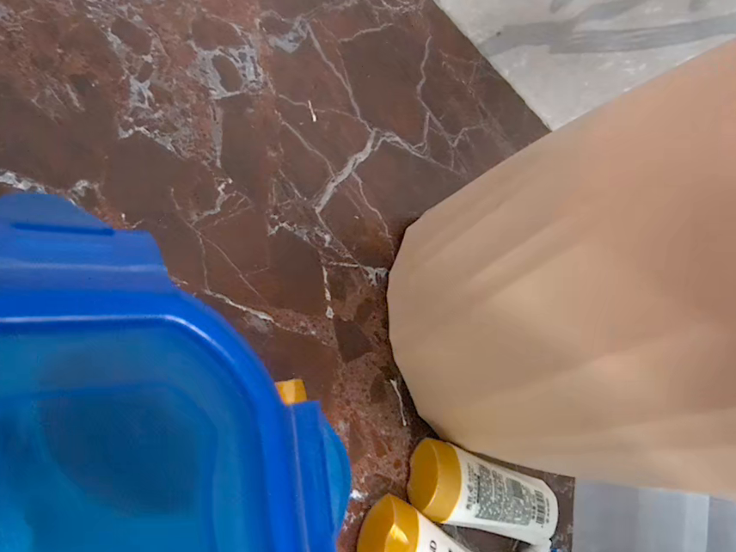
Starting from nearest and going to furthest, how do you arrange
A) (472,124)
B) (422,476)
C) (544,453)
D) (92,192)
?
(92,192) → (544,453) → (422,476) → (472,124)

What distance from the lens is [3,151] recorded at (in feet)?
0.700

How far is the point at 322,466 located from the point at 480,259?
8.18 inches

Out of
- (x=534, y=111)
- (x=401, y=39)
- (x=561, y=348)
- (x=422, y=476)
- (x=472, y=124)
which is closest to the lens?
(x=561, y=348)

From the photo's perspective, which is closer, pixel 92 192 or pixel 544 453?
pixel 92 192

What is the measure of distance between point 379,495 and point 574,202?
174 millimetres

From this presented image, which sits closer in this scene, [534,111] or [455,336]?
[455,336]

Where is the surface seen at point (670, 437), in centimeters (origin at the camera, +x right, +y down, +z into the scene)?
(11.5, 6.1, 25.6)

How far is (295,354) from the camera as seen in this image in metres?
0.305

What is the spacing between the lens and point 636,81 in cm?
56.7

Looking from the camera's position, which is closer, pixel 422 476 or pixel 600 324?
pixel 600 324

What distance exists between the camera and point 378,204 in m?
0.379

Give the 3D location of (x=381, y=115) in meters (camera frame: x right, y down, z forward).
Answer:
(0.004, -0.098, 0.399)

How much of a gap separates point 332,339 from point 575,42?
1.157 feet

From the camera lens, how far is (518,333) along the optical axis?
0.286m

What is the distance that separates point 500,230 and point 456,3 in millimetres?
280

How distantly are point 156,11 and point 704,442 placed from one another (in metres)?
0.298

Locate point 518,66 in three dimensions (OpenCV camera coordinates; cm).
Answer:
(12.1, -16.7, 55.2)

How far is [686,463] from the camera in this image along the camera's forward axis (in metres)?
0.261

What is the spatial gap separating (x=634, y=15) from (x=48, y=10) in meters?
0.444

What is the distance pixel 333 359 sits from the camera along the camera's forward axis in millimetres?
323

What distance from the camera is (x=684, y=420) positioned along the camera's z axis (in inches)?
9.73

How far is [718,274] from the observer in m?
0.227
